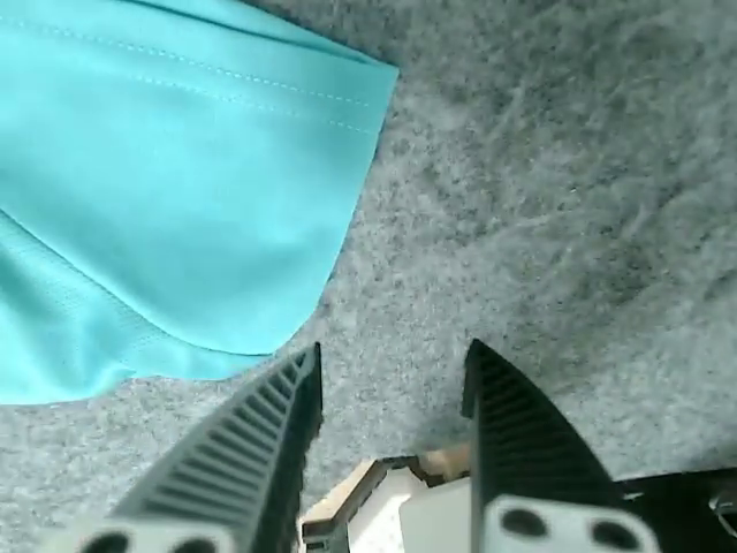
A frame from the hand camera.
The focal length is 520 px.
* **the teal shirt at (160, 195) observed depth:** 15.2 cm
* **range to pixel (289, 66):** 13.9 cm
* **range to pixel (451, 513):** 23.5 cm
